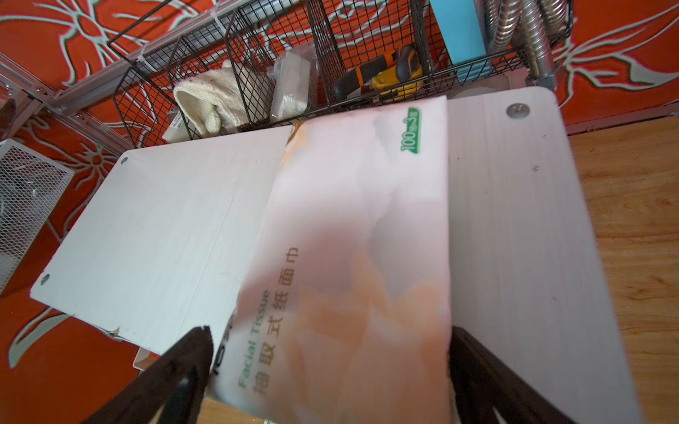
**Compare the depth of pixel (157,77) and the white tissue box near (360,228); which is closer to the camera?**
The white tissue box near (360,228) is nearer the lens.

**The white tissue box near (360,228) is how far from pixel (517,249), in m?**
Around 0.086 m, point to point.

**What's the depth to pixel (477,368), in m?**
Its depth is about 0.077 m.

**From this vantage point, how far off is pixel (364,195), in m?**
The depth is 0.103 m.

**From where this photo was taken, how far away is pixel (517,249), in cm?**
The camera is 11.9 cm from pixel (517,249).

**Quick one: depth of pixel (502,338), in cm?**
About 10.7 cm from the camera.

